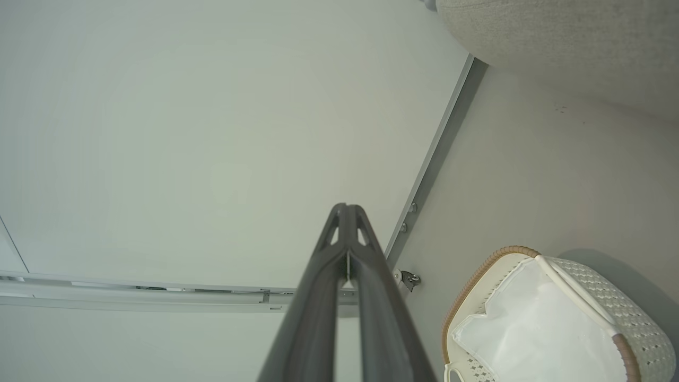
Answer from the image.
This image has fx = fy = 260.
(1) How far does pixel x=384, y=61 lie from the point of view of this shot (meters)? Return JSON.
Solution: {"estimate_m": 0.611}
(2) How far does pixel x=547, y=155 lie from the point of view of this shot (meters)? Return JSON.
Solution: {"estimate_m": 0.492}
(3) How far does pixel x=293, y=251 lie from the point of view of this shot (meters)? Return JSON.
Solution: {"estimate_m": 0.886}
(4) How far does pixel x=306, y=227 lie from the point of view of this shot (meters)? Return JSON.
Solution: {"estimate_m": 0.838}
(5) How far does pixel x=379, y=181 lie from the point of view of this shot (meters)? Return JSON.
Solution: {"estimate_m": 0.780}
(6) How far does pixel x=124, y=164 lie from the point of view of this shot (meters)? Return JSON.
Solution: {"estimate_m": 0.650}
